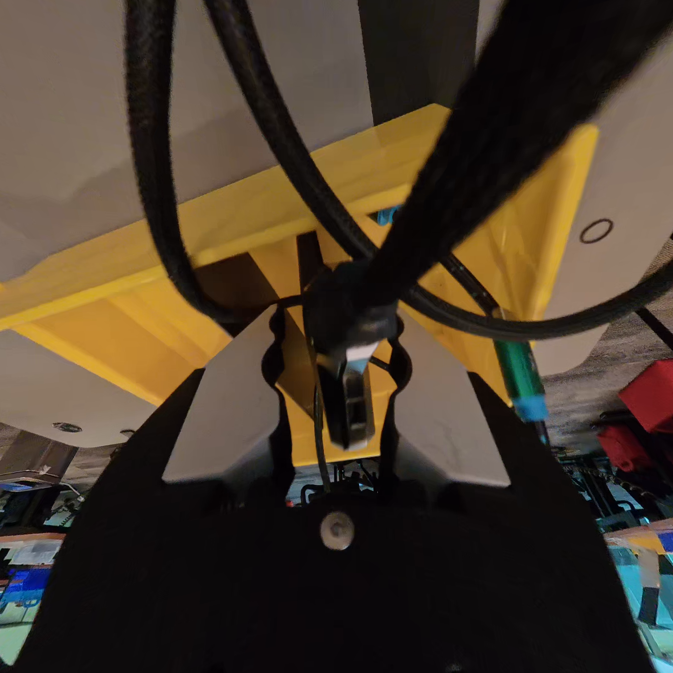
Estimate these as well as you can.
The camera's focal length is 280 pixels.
**Question:** Is it the case that point <114, 568> is closer to the camera than point <328, 331>? True or false?
**Answer:** true

**Question:** Is it the case that point <604, 510> is closer to the camera than point <162, 356>? True or false?
**Answer:** false

**Question:** Is it the case that point <640, 339> is closer to the camera than point <9, 651>? True or false?
**Answer:** true

**Question:** I want to know how far point <501, 466> is from the camera. (in mm) Number only.
**Answer:** 64

**Question:** Straight-line distance, point <604, 510> to point <501, 466>? (in mm) Number only.
**Answer:** 4211

